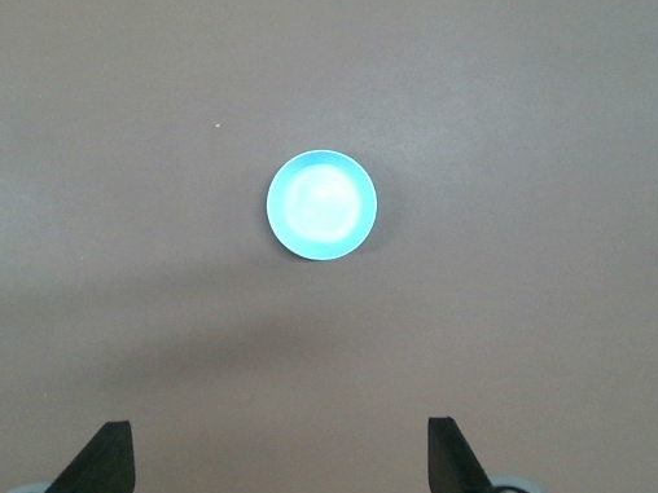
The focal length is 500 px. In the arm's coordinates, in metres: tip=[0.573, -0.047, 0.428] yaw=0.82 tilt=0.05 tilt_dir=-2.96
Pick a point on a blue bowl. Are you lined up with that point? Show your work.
Blue bowl: pixel (321, 206)
Spot straight below the gripper: (316, 263)
Gap right in the picture ≈ 0.007 m
Gap up in the picture ≈ 0.068 m
Picture right, in the arm's axes = (cos(yaw), sin(yaw)) = (cos(0.82), sin(0.82)) = (0.682, 0.731)
Picture up, in the arm's axes = (-sin(yaw), cos(yaw)) = (-0.731, 0.682)
Move = gap right · picture right + gap up · picture up = 0.007 · (0.682, 0.731) + 0.068 · (-0.731, 0.682) = (-0.045, 0.051) m
New position = tip + move = (0.573, -0.047) + (-0.045, 0.051) = (0.528, 0.004) m
Length of the move = √((-0.045)² + 0.051²) = 0.068 m
Lined up (within 0.02 m)? 0.068 ≥ 0.02, so no
